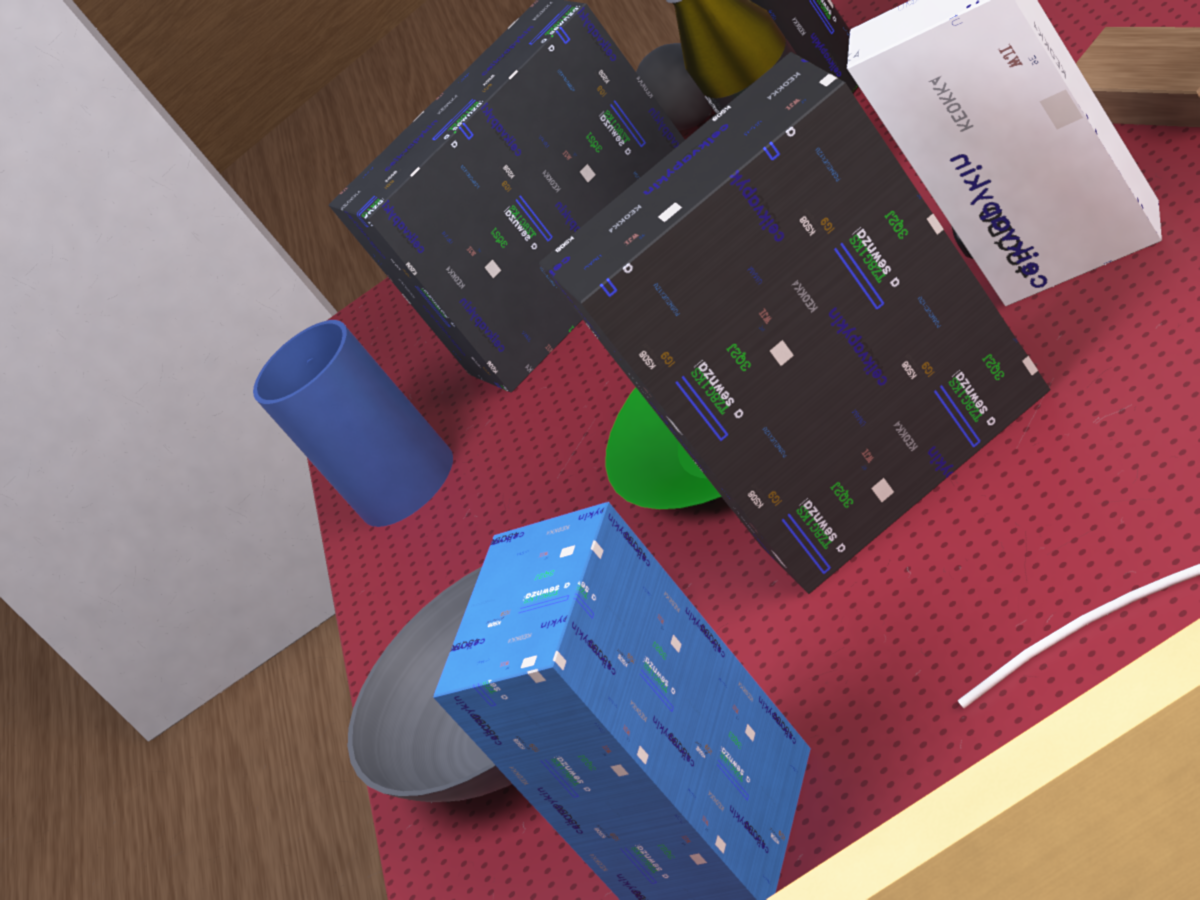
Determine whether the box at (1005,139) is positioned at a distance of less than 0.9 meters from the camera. no
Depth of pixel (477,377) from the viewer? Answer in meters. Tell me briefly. 1.63 meters.
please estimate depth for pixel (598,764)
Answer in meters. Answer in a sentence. The depth is 1.08 meters.
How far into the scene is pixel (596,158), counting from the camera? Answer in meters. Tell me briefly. Looks like 1.59 meters.
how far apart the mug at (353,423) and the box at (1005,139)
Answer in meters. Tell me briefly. Best guess: 0.44 meters.
